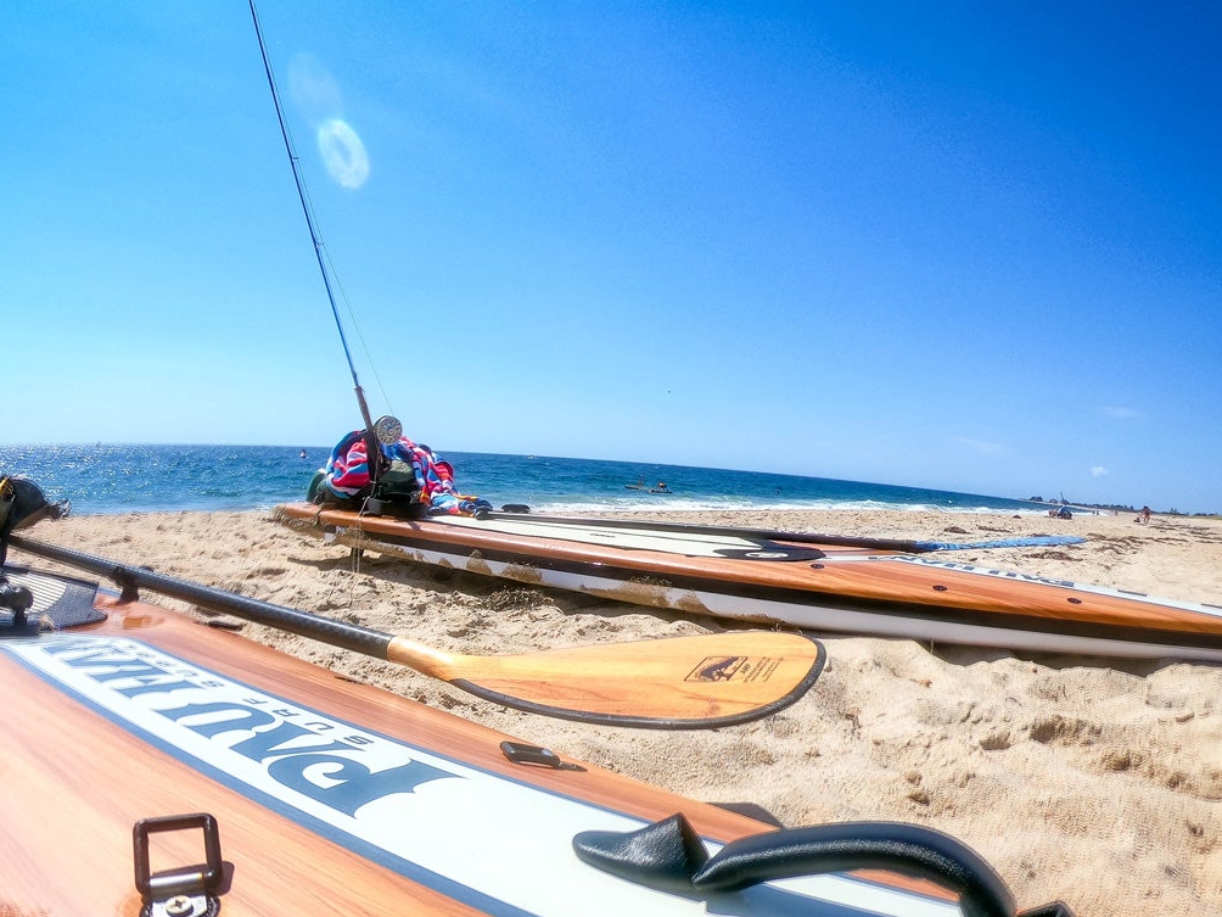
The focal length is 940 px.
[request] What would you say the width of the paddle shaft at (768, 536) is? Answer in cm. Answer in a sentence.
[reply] The paddle shaft at (768, 536) is roughly 3.2 cm across.
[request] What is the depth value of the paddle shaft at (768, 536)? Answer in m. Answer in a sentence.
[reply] The paddle shaft at (768, 536) appears at a camera distance of 2.535 m.
